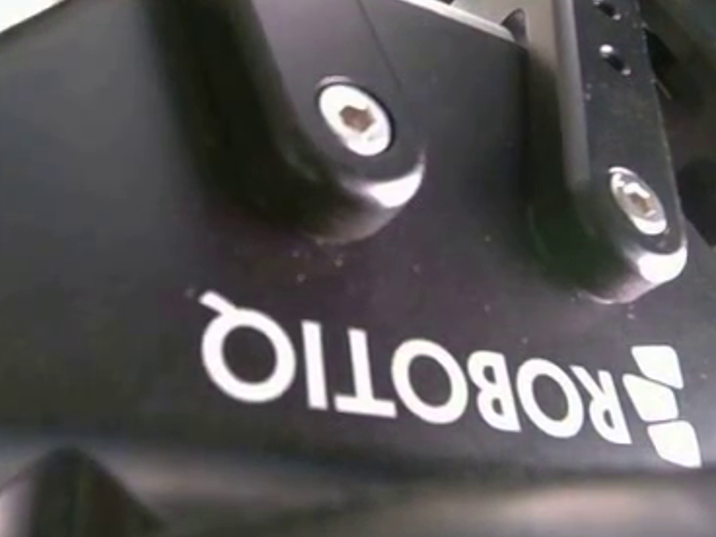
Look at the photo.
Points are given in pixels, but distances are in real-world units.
- the spot at pixel (107, 55) to the spot at pixel (522, 366) straight line: 5.2 cm.
- relative depth the spot at pixel (413, 69) wrt the spot at pixel (107, 55): 2.1 cm.
- the spot at pixel (213, 170) depth (from camera): 7.4 cm.
- point-to-point distance the spot at pixel (209, 61)–the spot at pixel (339, 240): 2.3 cm.
